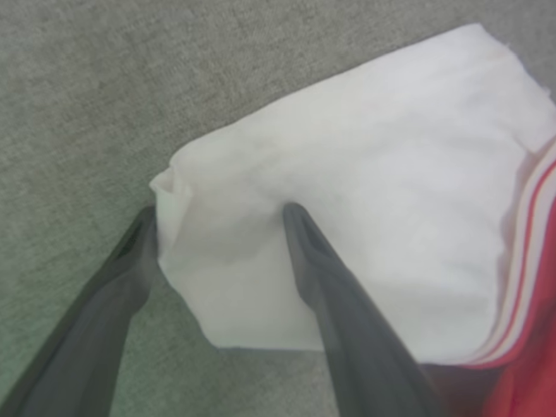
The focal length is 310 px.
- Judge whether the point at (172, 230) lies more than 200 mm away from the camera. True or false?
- false
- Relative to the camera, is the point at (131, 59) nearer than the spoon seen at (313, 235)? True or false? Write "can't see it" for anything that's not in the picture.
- can't see it
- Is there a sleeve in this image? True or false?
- true
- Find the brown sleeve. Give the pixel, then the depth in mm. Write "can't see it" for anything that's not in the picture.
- can't see it
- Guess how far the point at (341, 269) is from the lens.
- ~81 mm
